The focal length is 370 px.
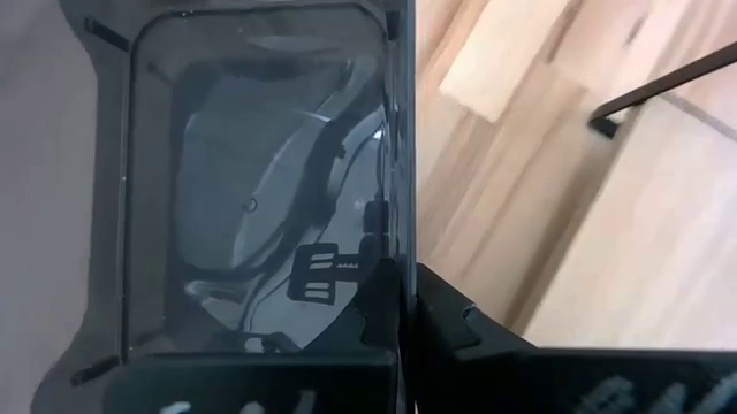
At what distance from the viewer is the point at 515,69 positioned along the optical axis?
0.773 feet

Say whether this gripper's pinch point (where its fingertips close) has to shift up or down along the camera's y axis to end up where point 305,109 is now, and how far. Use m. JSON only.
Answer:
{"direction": "up", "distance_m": 0.073}

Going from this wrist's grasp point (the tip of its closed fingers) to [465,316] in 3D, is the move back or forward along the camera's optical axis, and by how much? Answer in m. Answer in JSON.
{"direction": "back", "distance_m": 0.039}

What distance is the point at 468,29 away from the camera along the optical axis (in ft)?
0.774

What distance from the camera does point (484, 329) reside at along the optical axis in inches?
2.57

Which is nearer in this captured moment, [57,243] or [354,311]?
[354,311]

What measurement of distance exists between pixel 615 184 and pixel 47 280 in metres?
0.319

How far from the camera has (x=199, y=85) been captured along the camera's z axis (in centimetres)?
22.0

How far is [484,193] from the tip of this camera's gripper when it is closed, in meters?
0.138

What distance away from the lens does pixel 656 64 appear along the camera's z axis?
23.9cm

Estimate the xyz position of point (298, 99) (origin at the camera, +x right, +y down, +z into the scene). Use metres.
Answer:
(-0.038, -0.060, 0.205)

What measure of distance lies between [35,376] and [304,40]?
0.245m

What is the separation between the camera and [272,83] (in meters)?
0.209

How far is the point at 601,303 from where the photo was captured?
0.181m

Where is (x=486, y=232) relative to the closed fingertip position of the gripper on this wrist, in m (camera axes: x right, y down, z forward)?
(0.062, -0.004, 0.119)

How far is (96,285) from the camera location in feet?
0.724

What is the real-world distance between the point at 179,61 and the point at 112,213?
101mm

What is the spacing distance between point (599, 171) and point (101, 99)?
0.949 feet

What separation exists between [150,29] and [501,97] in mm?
218

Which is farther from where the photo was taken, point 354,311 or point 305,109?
point 305,109

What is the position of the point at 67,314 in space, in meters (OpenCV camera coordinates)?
(-0.176, 0.062, 0.217)

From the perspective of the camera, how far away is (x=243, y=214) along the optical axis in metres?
0.210

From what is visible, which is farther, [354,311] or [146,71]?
[146,71]

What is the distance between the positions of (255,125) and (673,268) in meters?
0.230

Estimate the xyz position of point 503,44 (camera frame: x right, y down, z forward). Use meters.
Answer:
(0.086, -0.105, 0.236)
